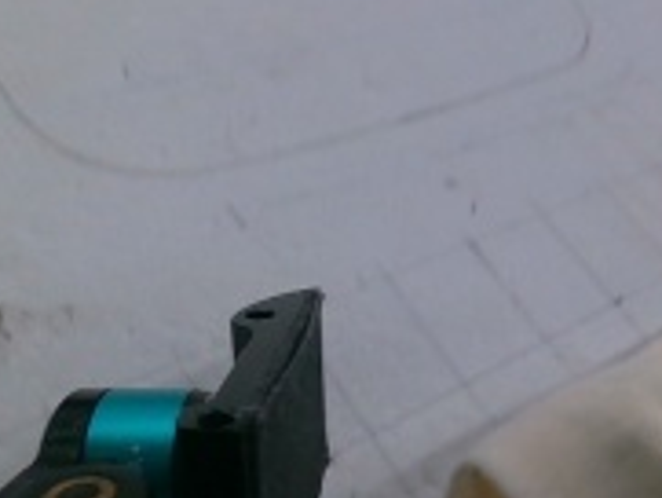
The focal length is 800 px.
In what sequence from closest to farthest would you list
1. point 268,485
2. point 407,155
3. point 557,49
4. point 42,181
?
1. point 268,485
2. point 42,181
3. point 407,155
4. point 557,49

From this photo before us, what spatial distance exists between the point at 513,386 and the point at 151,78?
0.298 feet

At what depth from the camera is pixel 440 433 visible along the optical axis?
0.411 ft

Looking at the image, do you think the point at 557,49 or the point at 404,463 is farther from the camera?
the point at 557,49

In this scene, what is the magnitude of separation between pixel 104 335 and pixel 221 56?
2.75 inches

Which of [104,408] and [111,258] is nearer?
[104,408]

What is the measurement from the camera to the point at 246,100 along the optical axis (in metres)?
0.163

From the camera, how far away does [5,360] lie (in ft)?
0.392

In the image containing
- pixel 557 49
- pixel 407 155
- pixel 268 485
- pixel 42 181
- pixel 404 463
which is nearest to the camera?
pixel 268 485

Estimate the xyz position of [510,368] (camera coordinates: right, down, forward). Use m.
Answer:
(0.032, 0.021, 0.136)

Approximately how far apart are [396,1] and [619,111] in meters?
0.060

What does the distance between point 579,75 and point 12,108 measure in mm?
127

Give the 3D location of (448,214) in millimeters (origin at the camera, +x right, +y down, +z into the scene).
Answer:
(23, -7, 156)

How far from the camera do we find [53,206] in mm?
138

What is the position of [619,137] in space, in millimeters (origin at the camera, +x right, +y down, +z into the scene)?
(68, -26, 183)

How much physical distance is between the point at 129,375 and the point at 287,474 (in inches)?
2.00

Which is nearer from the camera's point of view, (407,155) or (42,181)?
(42,181)

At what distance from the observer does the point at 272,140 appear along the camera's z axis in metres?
0.158

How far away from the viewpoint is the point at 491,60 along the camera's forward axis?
19.1cm

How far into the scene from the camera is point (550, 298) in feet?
0.485

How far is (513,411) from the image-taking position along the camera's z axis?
0.131m

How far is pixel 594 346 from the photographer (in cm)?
14.3

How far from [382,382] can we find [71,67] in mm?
85
